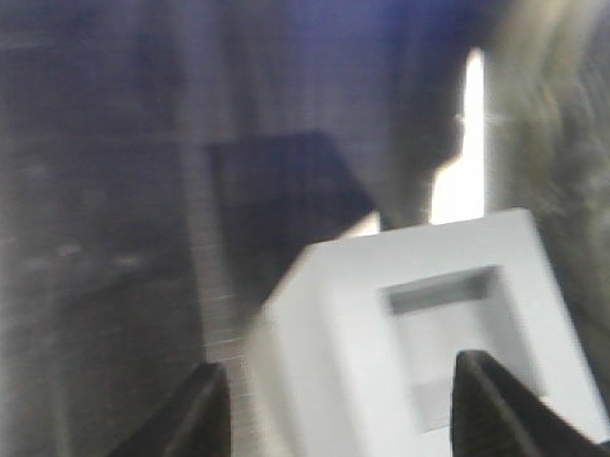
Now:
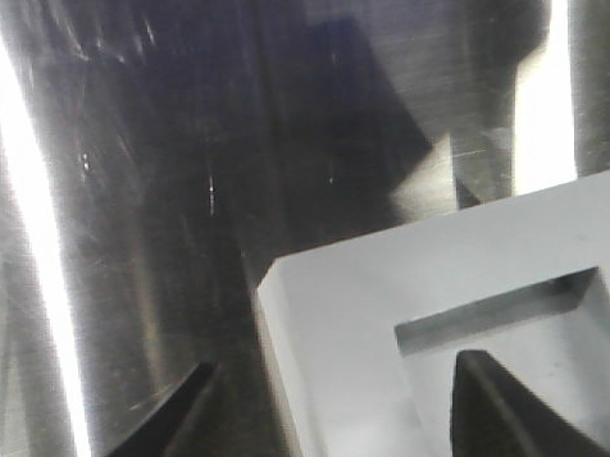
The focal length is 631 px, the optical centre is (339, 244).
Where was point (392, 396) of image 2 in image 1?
[377, 328]
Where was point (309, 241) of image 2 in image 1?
hidden
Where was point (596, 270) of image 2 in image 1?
[497, 266]
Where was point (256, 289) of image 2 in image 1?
[266, 303]
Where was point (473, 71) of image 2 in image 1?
[418, 170]
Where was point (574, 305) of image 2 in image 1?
[482, 296]
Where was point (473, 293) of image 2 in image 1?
[425, 273]
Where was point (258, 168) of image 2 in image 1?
[270, 221]
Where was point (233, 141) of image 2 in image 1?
[254, 201]
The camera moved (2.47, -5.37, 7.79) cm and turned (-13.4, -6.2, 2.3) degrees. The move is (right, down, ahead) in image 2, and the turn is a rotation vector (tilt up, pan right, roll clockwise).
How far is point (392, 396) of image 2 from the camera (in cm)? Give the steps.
Same point in image 1: (377, 328)
Lens distortion: small
Corrected for the turn = (377, 328) rotated by (13.4, 6.2, -2.3) degrees = (447, 177)
Shift in y = 177 - 396 = -219 px
Pixels from centre = 177 - 244 = -67 px
Depth = (focal length * move down - pixels from centre * move ahead) / shift = (631 * (-5.37) - (-67) * 7.79) / (-219) = (-3388.47 - (-521.93)) / (-219) = -2866.54 / (-219) = 13.1 cm
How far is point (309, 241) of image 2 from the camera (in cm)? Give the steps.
Same point in image 1: hidden, so can't triangulate
Estimated depth ≈ 20.9 cm
